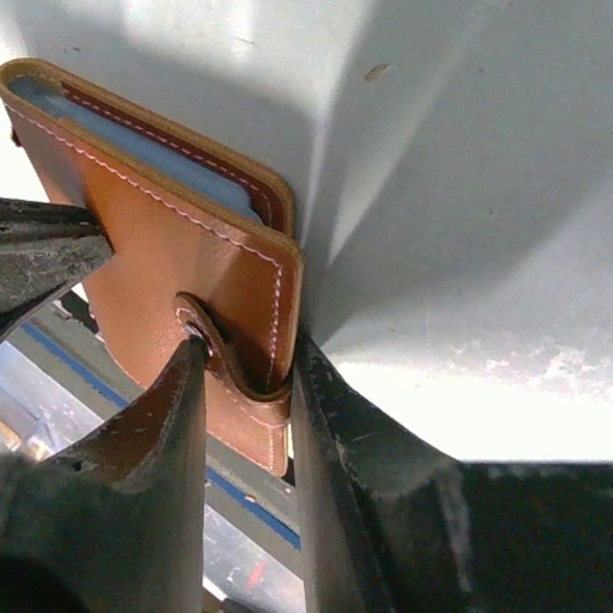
Compared with the fingertips, the brown leather folding wallet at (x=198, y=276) sits off to the side by 0.011 m left.
